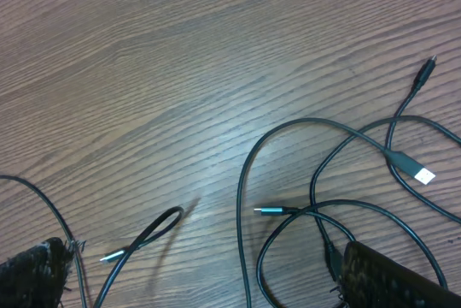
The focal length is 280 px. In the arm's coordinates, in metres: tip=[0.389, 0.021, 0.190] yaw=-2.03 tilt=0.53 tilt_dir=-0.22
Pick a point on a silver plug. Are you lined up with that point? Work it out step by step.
Silver plug: at (267, 210)
Where the gripper would land: (236, 202)
Gap right in the image: about 0.032 m
Gap up in the image: about -0.006 m
Image right, in the arm's axes = (cos(yaw), sin(yaw)) = (cos(-2.03), sin(-2.03)) = (-0.443, -0.896)
Image up, in the arm's axes = (-sin(yaw), cos(yaw)) = (0.896, -0.443)
Move = gap right * image right + gap up * image up = 0.032 * (-0.443, -0.896) + (-0.006) * (0.896, -0.443) = (-0.020, -0.026) m
Target = tip + move = (0.389, 0.021) + (-0.020, -0.026) = (0.369, -0.005) m
Length of the move = sqrt((-0.020)^2 + (-0.026)^2) = 0.033 m
Lined up (within 0.02 m)? 0.033 >= 0.02, so no
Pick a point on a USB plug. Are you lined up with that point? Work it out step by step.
USB plug: at (419, 174)
Where the gripper would land: (236, 202)
Gap right in the image: about 0.170 m
Gap up in the image: about 0.031 m
Image right, in the arm's axes = (cos(yaw), sin(yaw)) = (cos(-2.03), sin(-2.03)) = (-0.443, -0.896)
Image up, in the arm's axes = (-sin(yaw), cos(yaw)) = (0.896, -0.443)
Move = gap right * image right + gap up * image up = 0.170 * (-0.443, -0.896) + 0.031 * (0.896, -0.443) = (-0.048, -0.166) m
Target = tip + move = (0.389, 0.021) + (-0.048, -0.166) = (0.341, -0.145) m
Length of the move = sqrt((-0.048)^2 + (-0.166)^2) = 0.173 m
Lined up (within 0.02 m)? 0.173 >= 0.02, so no
